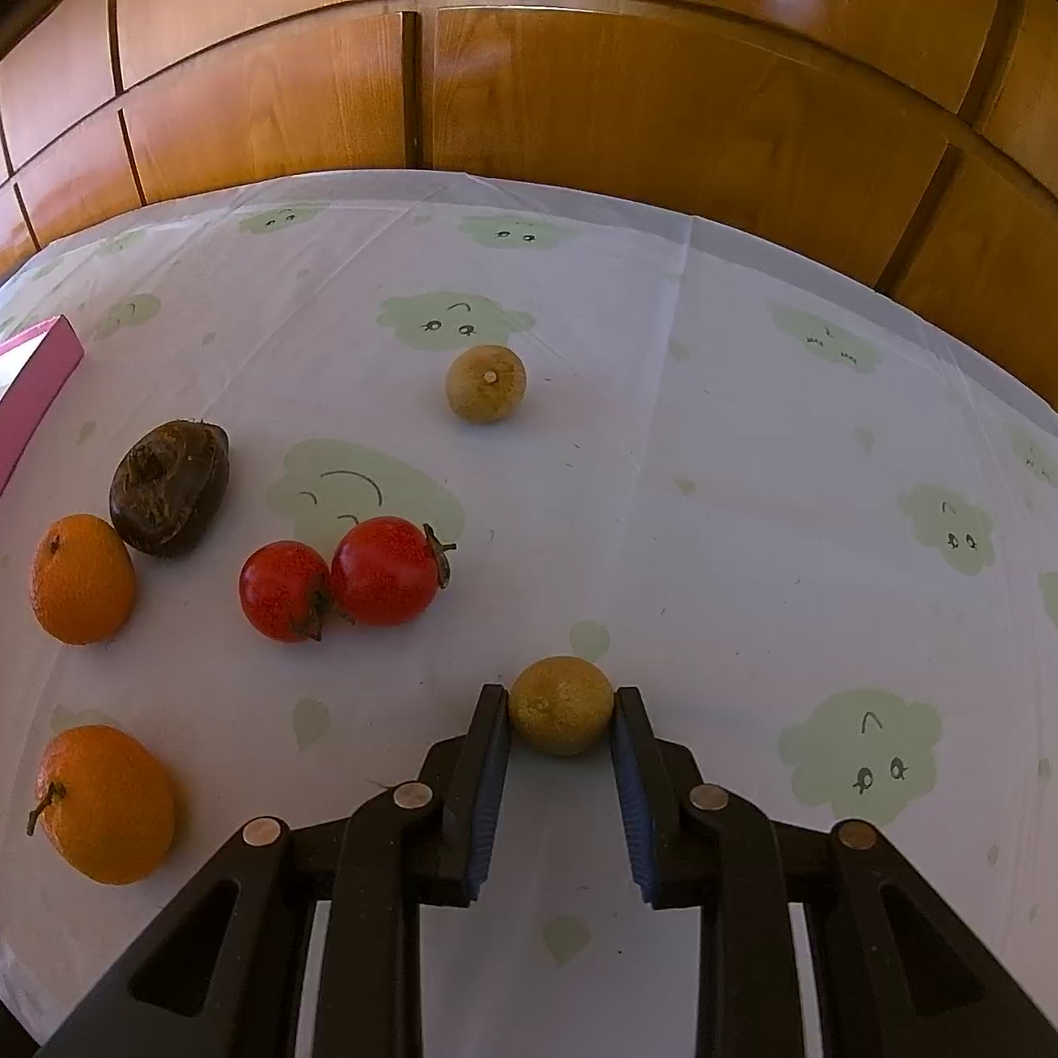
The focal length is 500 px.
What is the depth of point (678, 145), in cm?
24.6
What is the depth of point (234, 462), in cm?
14.5
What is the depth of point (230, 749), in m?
0.106
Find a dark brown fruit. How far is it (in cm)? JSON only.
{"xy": [169, 487], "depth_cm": 11.4}
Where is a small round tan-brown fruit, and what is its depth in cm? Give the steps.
Position in the image: (562, 699)
Endpoints: (526, 669), (597, 740)
Apparent size = √((597 − 526)² + (740 − 669)²) = 100 px
Actual size ≈ 2.3 cm
Distance from the camera = focal length × actual size ÷ apparent size = 500 × 2.3 ÷ 100 = 11.5 cm
